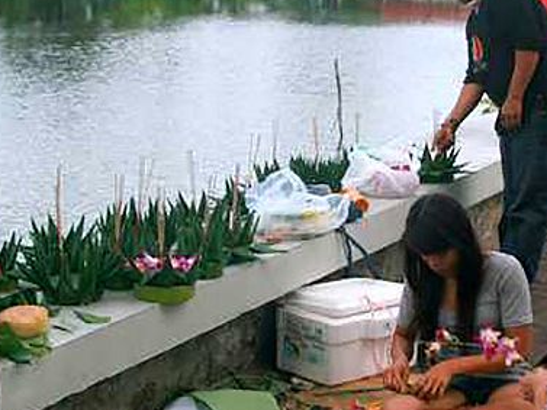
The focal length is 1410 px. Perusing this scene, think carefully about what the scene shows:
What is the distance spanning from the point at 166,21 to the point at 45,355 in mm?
29112

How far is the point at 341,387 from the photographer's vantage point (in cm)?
471

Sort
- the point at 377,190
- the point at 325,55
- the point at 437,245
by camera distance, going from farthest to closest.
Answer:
the point at 325,55
the point at 377,190
the point at 437,245

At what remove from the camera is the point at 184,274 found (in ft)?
13.4

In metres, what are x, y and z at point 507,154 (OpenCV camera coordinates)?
(0.93, -0.20, 5.59)

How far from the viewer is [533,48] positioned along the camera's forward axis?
17.5 ft

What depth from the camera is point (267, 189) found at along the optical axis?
505 cm

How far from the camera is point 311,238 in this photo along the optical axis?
16.2ft

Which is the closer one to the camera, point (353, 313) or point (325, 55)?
point (353, 313)

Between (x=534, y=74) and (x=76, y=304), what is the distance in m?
2.23

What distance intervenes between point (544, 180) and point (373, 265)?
748 mm

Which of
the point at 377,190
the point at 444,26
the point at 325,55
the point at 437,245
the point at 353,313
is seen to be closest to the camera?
the point at 437,245

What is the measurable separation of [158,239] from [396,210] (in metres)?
1.51

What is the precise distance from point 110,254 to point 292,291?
2.98 ft

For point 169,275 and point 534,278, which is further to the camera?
point 534,278

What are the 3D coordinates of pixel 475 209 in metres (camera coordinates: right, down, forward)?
(0.93, 0.02, 6.44)

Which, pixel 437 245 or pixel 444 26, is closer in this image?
pixel 437 245

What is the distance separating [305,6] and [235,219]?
109 ft

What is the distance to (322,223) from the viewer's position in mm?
4998

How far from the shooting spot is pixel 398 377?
413cm

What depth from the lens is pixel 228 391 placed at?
13.9 ft

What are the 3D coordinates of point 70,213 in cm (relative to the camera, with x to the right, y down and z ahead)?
(-161, 7, 1131)

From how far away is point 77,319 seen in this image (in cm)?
384
